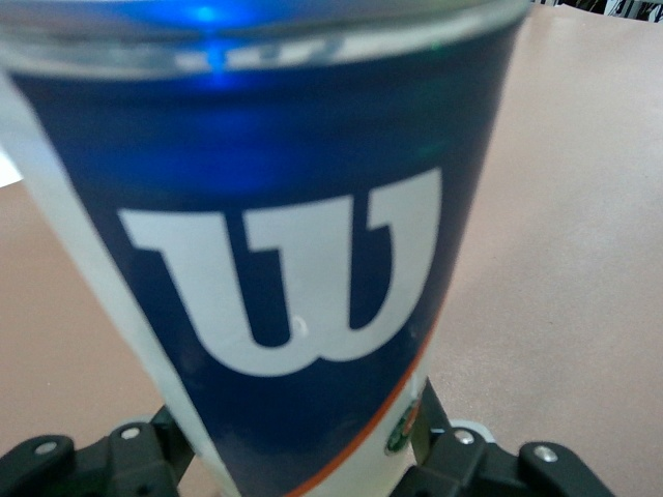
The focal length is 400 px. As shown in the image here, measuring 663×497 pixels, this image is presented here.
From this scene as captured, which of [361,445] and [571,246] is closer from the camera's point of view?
[361,445]

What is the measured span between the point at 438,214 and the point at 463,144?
0.032 m

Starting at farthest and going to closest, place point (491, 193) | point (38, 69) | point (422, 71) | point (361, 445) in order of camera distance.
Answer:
1. point (491, 193)
2. point (361, 445)
3. point (422, 71)
4. point (38, 69)

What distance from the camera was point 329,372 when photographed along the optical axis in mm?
94

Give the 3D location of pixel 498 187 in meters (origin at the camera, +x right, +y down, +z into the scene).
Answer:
(0.157, -0.062, 0.382)

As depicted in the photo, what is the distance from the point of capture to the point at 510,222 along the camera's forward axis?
34.2 cm

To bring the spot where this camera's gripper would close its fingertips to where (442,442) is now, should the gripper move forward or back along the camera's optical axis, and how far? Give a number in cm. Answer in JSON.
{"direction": "back", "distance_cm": 5.5}

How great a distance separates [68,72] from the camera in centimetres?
6.1

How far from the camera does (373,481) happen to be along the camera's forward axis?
0.124m

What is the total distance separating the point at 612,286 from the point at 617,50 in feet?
2.102

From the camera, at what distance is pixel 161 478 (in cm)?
8.5

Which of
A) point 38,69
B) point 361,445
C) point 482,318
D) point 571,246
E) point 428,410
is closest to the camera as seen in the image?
point 38,69

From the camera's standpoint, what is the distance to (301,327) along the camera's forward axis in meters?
0.085

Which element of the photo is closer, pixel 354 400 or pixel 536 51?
pixel 354 400

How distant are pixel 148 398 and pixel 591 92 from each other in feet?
2.138

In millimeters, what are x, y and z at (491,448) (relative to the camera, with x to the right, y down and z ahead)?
(43, 54, 110)

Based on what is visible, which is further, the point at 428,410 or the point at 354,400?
the point at 428,410

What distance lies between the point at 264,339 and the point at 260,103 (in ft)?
0.153

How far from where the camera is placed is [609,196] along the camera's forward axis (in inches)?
14.61

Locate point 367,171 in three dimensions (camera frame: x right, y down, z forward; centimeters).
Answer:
(0.6, -1.6, 7.6)

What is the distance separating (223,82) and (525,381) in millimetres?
235

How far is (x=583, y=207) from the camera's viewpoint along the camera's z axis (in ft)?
1.177

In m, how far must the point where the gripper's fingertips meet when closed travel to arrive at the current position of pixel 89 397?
0.143

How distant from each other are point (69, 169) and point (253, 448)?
0.071 m

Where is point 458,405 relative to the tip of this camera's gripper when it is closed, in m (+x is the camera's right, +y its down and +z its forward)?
(0.079, 0.022, 0.056)

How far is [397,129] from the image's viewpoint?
0.262 ft

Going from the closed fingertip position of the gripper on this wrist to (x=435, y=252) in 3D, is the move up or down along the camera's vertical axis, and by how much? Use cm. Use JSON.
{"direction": "up", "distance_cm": 6.2}
